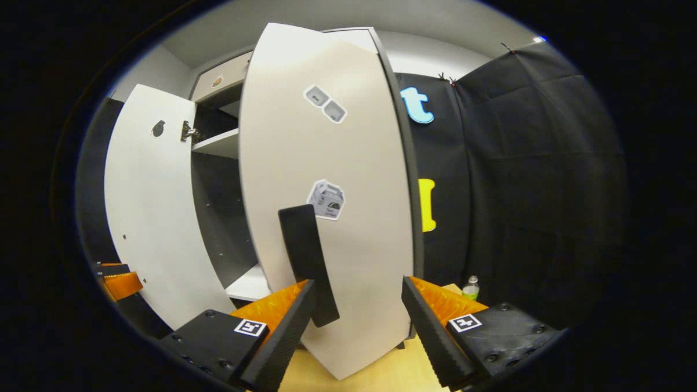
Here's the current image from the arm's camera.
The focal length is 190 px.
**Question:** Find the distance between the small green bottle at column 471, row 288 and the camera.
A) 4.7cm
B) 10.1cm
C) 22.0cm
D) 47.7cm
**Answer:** D) 47.7cm

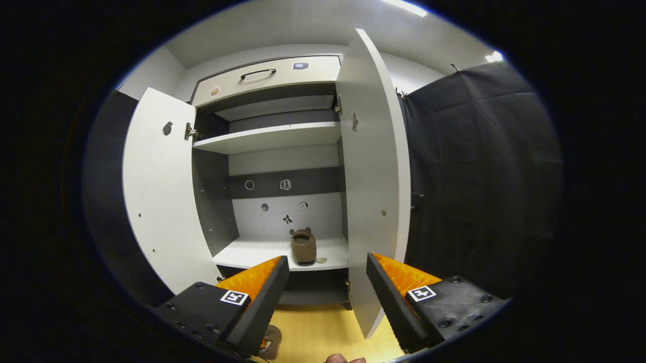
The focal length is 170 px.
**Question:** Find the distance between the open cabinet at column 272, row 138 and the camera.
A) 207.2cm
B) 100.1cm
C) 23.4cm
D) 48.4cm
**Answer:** D) 48.4cm

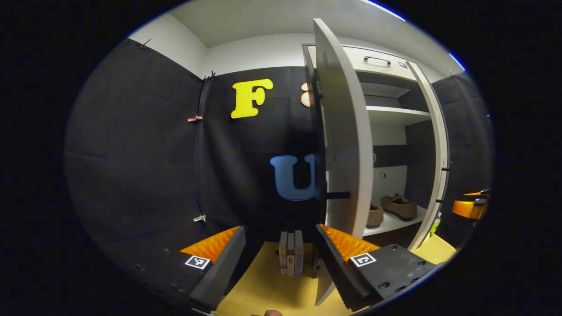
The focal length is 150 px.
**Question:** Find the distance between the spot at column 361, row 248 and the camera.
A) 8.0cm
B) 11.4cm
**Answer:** A) 8.0cm

